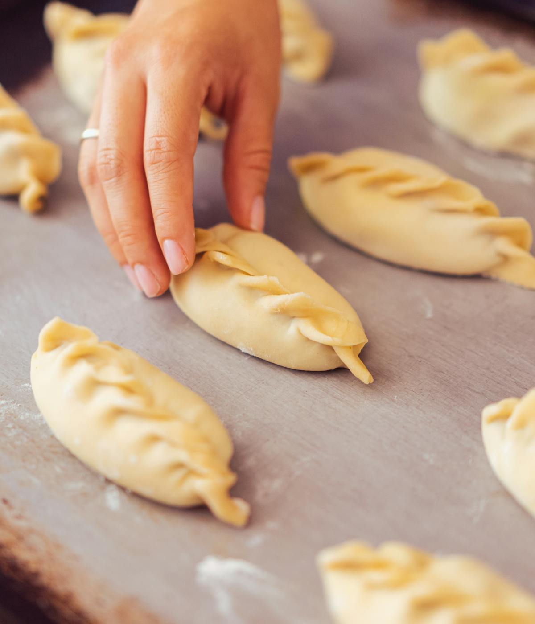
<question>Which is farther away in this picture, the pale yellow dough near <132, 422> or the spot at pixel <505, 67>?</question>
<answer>spot at pixel <505, 67></answer>
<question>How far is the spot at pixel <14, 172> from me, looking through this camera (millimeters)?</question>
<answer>480</answer>
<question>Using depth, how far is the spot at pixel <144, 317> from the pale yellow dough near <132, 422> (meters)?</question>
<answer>0.082</answer>
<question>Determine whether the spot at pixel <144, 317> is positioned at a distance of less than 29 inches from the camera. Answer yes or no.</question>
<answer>Yes.</answer>
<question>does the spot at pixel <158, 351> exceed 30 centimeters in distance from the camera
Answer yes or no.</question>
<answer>Yes.</answer>
